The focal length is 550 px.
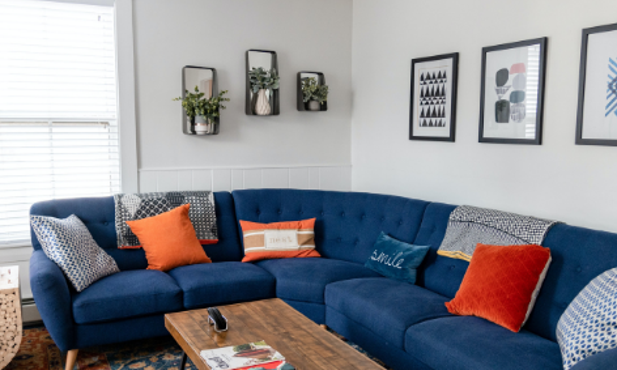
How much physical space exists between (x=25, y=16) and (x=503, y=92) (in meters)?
3.06

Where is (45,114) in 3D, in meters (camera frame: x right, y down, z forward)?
(-1.76, -0.47, 3.67)

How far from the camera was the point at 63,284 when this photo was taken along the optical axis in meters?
2.88

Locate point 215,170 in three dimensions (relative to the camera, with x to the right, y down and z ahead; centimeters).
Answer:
(-72, -11, 424)

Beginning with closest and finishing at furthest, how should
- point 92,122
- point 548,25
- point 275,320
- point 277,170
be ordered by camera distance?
point 275,320 < point 548,25 < point 92,122 < point 277,170

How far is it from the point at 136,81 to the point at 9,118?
86cm

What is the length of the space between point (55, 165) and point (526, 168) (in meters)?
3.01

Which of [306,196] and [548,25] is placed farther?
[306,196]

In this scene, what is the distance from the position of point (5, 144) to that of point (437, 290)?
9.46ft

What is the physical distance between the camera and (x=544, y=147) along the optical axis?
311 centimetres

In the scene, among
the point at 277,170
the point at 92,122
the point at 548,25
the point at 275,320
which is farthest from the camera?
the point at 277,170

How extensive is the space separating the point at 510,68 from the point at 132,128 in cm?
253

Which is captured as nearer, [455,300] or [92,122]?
[455,300]

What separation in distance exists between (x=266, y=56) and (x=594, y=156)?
247 cm

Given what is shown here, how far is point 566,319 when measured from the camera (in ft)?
7.52

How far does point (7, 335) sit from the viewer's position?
2753 mm

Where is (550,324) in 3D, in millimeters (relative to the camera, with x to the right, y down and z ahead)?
(1122, 648, 2568)

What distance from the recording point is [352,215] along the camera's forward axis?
3.96 metres

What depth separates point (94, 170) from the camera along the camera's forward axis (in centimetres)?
385

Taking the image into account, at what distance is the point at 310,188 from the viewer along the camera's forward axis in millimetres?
4638

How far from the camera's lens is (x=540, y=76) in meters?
3.10

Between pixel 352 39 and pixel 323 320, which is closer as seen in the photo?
pixel 323 320

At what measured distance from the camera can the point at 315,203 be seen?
13.5ft
